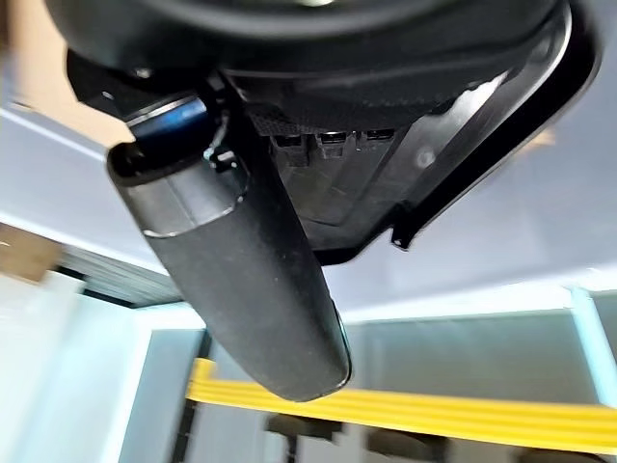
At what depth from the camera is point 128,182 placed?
0.049 m

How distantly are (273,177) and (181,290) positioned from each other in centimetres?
3.1

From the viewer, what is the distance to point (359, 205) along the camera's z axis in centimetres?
19.2

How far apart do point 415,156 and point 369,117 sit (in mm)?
124

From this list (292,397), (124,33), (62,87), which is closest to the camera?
(124,33)

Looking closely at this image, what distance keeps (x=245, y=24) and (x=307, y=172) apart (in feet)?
0.403

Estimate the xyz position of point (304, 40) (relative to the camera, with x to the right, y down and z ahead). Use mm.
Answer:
(0, -29, 42)

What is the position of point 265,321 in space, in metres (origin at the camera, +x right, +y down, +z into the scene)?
(-0.010, 0.019, 0.069)

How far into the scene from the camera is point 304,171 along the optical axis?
16.1 centimetres

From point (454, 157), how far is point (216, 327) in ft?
0.543

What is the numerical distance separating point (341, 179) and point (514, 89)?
92mm

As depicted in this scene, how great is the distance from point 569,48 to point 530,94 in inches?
0.83

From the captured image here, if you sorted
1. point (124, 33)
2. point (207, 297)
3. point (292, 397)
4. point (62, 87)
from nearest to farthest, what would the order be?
1. point (124, 33)
2. point (207, 297)
3. point (292, 397)
4. point (62, 87)

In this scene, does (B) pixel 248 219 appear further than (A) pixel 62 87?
No

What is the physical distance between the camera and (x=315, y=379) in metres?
0.087

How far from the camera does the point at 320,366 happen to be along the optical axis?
3.33 inches

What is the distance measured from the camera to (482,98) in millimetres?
140

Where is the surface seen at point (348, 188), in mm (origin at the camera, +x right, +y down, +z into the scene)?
(25, -31, 174)

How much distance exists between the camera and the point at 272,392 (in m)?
0.095

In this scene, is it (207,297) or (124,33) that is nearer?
(124,33)

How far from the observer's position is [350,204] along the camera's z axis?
18.8 centimetres

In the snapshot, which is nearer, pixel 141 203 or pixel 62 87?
pixel 141 203

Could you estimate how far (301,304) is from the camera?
70mm
